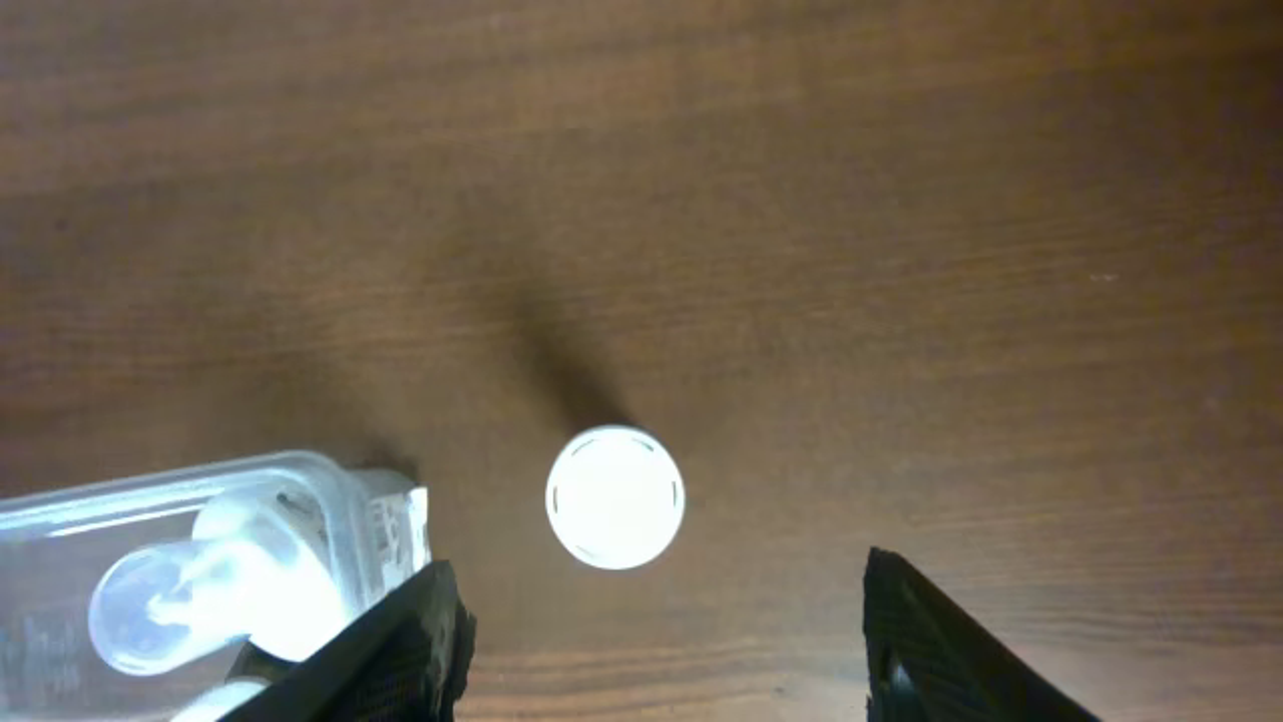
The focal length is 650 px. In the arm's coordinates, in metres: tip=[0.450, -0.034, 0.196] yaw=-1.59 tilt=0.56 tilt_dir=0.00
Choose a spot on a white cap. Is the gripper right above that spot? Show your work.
White cap: at (616, 492)
Spot straight below the gripper: (639, 534)
Error right in the image ≈ -0.006 m
Error up in the image ≈ 0.010 m
Image right, in the arm's axes = (cos(yaw), sin(yaw)) = (cos(-1.59), sin(-1.59)) = (-0.019, -1.000)
Image up, in the arm's axes = (-sin(yaw), cos(yaw)) = (1.000, -0.019)
Move = error right * image right + error up * image up = -0.006 * (-0.019, -1.000) + 0.010 * (1.000, -0.019) = (0.010, 0.006) m
Target = tip + move = (0.450, -0.034) + (0.010, 0.006) = (0.460, -0.028) m
Distance to move = sqrt(0.010^2 + 0.006^2) = 0.012 m
Lined up (within 0.02 m)? 0.012 < 0.02, so yes
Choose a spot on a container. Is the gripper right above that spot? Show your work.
Container: at (175, 568)
Spot straight below the gripper: (639, 534)
Error right in the image ≈ -0.122 m
Error up in the image ≈ -0.011 m
Image right, in the arm's axes = (cos(yaw), sin(yaw)) = (cos(-1.59), sin(-1.59)) = (-0.019, -1.000)
Image up, in the arm's axes = (-sin(yaw), cos(yaw)) = (1.000, -0.019)
Move = error right * image right + error up * image up = -0.122 * (-0.019, -1.000) + (-0.011) * (1.000, -0.019) = (-0.009, 0.122) m
Target = tip + move = (0.450, -0.034) + (-0.009, 0.122) = (0.441, 0.088) m
Distance to move = sqrt((-0.009)^2 + 0.122^2) = 0.122 m
Lined up (within 0.02 m)? 0.122 >= 0.02, so no
